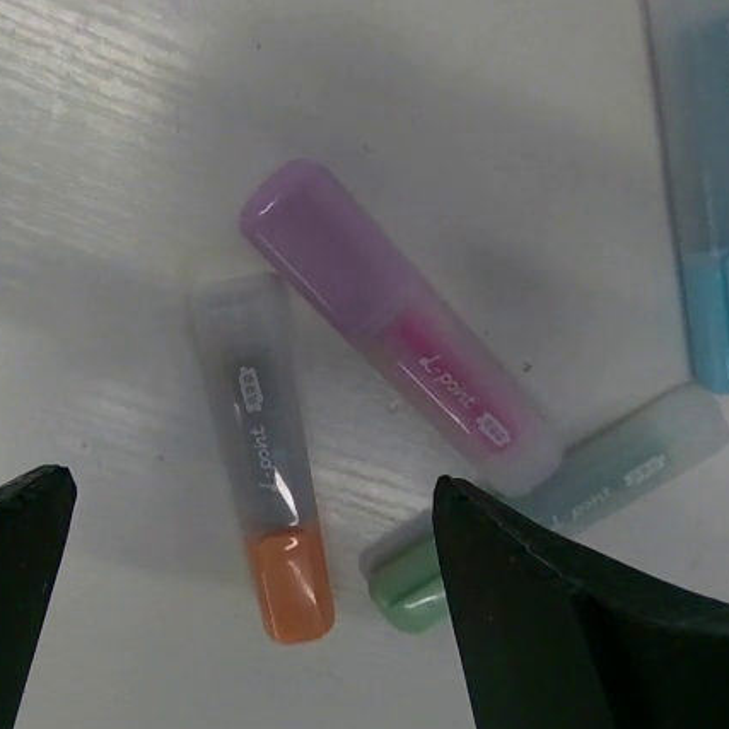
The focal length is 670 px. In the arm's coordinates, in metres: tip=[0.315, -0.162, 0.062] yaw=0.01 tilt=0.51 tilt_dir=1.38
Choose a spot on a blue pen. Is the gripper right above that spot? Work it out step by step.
Blue pen: at (709, 40)
Where the gripper would land: (237, 418)
Offset right in the picture ≈ 0.111 m
Offset up in the picture ≈ 0.095 m
Picture right, in the arm's axes = (cos(yaw), sin(yaw)) = (cos(0.01), sin(0.01)) = (1.000, 0.010)
Picture up, in the arm's axes = (-sin(yaw), cos(yaw)) = (-0.010, 1.000)
Move = offset right × picture right + offset up × picture up = 0.111 × (1.000, 0.010) + 0.095 × (-0.010, 1.000) = (0.110, 0.096) m
Target = tip + move = (0.315, -0.162) + (0.110, 0.096) = (0.425, -0.066) m
Length of the move = √(0.110² + 0.096²) = 0.146 m
Lined up (within 0.02 m)? 0.146 ≥ 0.02, so no
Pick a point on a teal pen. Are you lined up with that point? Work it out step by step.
Teal pen: at (678, 431)
Where the gripper would land: (237, 418)
Offset right in the picture ≈ 0.131 m
Offset up in the picture ≈ -0.007 m
Picture right, in the arm's axes = (cos(yaw), sin(yaw)) = (cos(0.01), sin(0.01)) = (1.000, 0.010)
Picture up, in the arm's axes = (-sin(yaw), cos(yaw)) = (-0.010, 1.000)
Move = offset right × picture right + offset up × picture up = 0.131 × (1.000, 0.010) + (-0.007) × (-0.010, 1.000) = (0.131, -0.006) m
Target = tip + move = (0.315, -0.162) + (0.131, -0.006) = (0.446, -0.168) m
Length of the move = √(0.131² + (-0.006)²) = 0.131 m
Lined up (within 0.02 m)? 0.131 ≥ 0.02, so no
